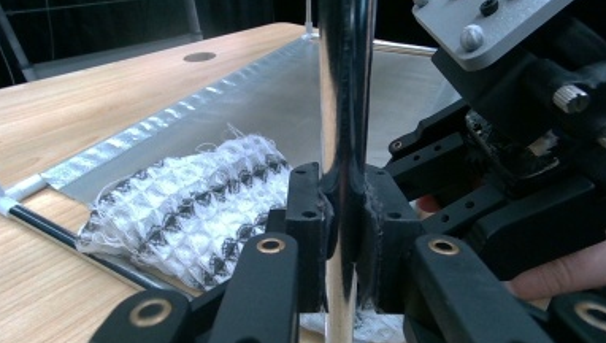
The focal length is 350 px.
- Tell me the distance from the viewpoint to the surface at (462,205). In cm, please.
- About 12.2 centimetres.
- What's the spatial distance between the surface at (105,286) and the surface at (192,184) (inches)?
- About 3.0 inches.
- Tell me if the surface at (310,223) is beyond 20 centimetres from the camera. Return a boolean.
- False
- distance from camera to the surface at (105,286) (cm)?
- About 18.8 centimetres.
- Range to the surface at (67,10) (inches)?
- About 60.0 inches.
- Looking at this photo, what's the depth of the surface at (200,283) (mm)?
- About 170 millimetres.
